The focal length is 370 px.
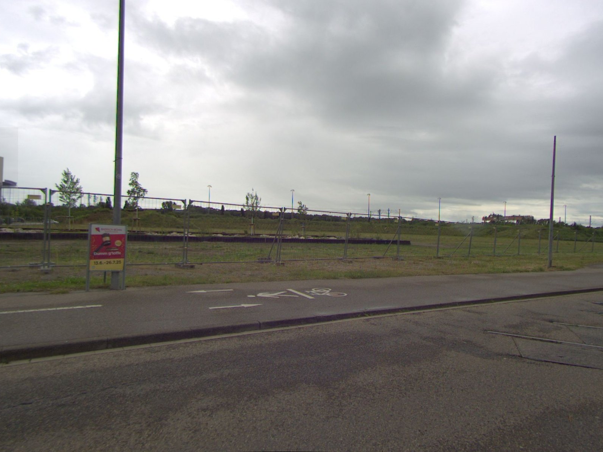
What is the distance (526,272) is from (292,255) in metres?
8.85

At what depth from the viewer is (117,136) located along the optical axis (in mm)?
7136

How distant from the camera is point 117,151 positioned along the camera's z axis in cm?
703

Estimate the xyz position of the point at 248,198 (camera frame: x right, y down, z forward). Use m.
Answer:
(-6.45, -3.15, 44.26)

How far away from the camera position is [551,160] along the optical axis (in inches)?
636

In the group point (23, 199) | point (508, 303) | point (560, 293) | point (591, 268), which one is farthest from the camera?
point (591, 268)

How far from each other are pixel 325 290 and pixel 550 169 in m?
13.4

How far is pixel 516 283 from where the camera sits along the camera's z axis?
34.4ft

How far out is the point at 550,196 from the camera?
53.0 feet

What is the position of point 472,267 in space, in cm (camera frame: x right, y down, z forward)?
(635, 148, 1403)

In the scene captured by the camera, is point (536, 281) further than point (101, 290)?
Yes

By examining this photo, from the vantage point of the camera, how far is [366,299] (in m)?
7.39

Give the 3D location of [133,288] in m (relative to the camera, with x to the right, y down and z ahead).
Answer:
(-3.34, 1.20, 7.25)

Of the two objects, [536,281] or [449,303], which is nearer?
[449,303]

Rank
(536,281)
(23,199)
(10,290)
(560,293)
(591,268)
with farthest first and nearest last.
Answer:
(591,268) → (536,281) → (560,293) → (23,199) → (10,290)

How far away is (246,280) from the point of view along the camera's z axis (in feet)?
29.9

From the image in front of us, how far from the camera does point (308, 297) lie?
737 centimetres

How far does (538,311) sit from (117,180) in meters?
8.58

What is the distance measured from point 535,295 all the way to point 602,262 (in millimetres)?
13936

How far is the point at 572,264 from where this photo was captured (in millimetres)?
17284

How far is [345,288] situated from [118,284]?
490cm

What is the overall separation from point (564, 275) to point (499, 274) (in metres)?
2.30

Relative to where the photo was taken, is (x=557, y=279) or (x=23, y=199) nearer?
(x=23, y=199)
